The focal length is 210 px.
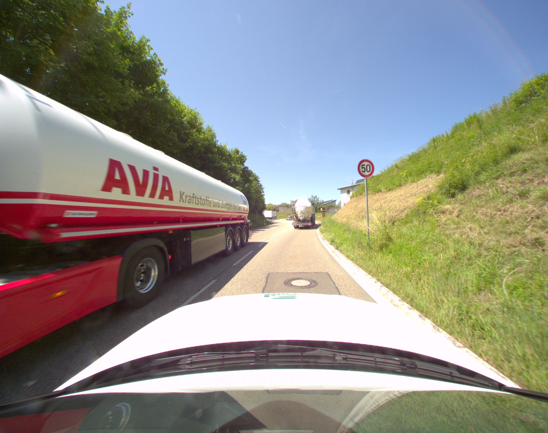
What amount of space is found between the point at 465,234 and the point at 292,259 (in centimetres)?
464

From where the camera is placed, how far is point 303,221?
24764mm

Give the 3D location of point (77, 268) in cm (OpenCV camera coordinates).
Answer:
(-253, 66, 259)

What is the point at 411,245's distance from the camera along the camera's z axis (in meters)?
5.02

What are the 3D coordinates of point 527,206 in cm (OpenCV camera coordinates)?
(459, -16, 377)

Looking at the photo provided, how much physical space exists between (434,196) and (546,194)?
3.03 metres

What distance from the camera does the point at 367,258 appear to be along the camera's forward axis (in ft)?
18.2

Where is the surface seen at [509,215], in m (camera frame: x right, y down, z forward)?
(4.36, 0.00, 3.86)

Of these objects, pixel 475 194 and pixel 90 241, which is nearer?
pixel 90 241

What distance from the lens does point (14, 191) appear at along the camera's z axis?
2.61 m

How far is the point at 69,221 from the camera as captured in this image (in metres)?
2.83

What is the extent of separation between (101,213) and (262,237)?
41.8 ft

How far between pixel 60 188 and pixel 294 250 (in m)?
7.61

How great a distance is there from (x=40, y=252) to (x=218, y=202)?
4.46 m

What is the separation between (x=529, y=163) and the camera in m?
4.96

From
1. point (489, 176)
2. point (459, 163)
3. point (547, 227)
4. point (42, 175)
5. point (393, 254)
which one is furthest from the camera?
point (459, 163)

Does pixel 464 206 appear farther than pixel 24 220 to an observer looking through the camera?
Yes

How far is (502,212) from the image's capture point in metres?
4.12

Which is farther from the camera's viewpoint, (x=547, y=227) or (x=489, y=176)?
(x=489, y=176)

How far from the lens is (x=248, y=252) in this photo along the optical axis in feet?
29.1

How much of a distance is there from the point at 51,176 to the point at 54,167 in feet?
0.40

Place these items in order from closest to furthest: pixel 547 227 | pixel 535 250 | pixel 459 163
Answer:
pixel 535 250
pixel 547 227
pixel 459 163

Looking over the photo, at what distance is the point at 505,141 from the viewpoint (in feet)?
20.3
